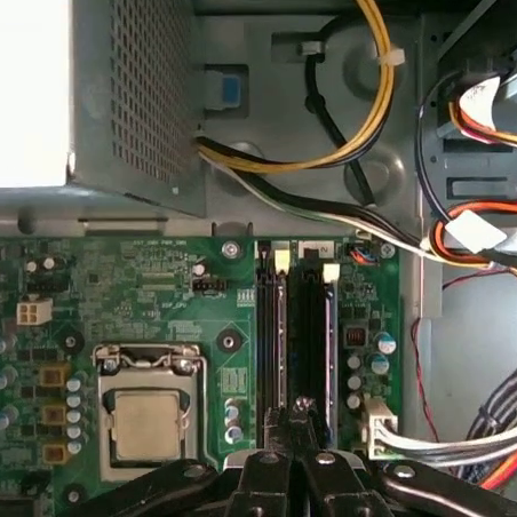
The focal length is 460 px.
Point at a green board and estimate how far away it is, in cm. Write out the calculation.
Location: (128, 293)
Endpoints: (79, 238), (84, 494)
Span in pixels = √((84 − 79)² + (494 − 238)²) = 256 px
Physical span ≈ 12.5 cm
Distance from the camera = focal length × physical span / span in pixels = 460 × 12.5 / 256 = 22.5 cm
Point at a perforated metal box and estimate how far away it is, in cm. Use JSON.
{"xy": [47, 85], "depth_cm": 7.1}
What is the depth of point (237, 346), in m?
0.216
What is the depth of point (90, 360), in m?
0.217
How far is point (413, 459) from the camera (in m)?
0.178
